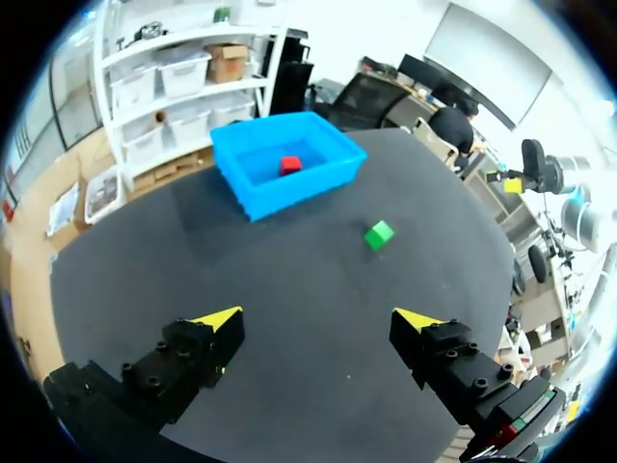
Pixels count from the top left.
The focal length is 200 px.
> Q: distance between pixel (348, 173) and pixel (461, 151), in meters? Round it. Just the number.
1.89
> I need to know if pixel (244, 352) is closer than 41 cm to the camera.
Yes.
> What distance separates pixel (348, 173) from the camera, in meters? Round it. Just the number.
0.35
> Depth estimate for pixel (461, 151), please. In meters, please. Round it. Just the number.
1.49
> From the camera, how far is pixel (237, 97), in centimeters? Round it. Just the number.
118
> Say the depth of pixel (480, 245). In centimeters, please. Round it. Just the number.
44
